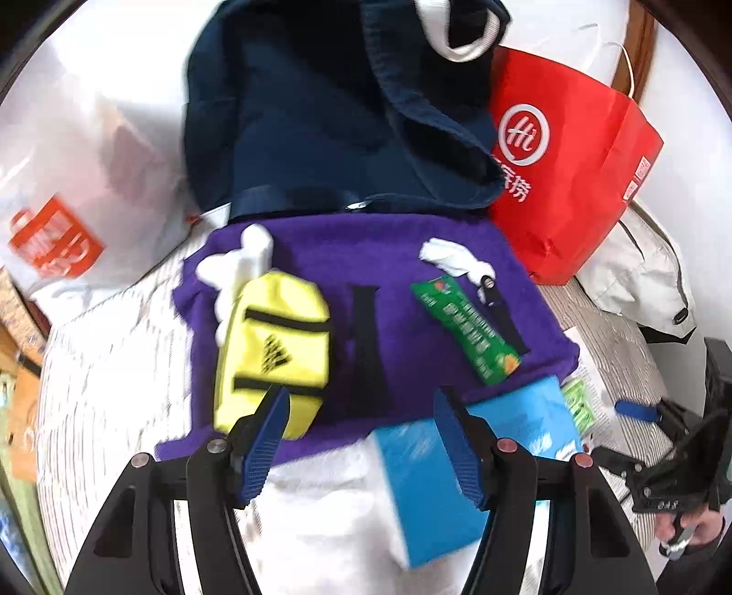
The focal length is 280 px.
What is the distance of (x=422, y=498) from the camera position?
4.91 inches

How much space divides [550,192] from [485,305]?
6.06 inches

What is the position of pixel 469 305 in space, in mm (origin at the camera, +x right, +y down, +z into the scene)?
(109, -13, 269)

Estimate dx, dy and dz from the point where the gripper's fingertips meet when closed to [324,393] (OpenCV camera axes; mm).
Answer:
(-23, 13, 41)

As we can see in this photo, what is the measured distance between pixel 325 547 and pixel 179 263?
31.1 centimetres

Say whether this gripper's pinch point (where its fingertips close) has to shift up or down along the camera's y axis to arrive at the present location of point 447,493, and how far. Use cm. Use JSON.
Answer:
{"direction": "down", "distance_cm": 6.1}

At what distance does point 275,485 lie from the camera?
0.167 meters

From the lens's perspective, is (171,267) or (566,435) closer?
(566,435)

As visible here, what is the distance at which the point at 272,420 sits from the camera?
9.3 centimetres

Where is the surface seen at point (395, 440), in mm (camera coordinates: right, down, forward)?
(19, 68, 144)

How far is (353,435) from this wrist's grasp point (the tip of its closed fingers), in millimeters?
52

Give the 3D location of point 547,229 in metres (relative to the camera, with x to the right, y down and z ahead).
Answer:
(0.211, -0.100, 0.257)

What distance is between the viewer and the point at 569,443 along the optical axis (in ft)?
0.482

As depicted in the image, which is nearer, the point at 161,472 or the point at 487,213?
the point at 161,472

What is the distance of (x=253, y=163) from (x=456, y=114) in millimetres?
246

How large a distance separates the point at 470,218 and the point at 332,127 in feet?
0.648

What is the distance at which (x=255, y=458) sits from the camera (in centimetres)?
7.4

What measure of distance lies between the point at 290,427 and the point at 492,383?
17.4 centimetres

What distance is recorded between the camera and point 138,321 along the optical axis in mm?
221

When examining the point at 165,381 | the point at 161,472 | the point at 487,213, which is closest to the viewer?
the point at 161,472

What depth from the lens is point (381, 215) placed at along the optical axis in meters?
0.286

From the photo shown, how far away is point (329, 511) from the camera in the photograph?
162 mm

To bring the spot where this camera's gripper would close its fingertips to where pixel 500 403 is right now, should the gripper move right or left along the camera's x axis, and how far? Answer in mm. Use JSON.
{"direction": "right", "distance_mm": 90}

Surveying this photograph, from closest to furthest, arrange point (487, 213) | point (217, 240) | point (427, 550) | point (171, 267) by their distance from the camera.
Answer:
point (427, 550)
point (217, 240)
point (171, 267)
point (487, 213)

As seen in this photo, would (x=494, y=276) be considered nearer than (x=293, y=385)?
No

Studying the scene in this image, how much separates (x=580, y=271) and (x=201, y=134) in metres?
0.538

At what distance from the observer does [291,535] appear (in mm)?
147
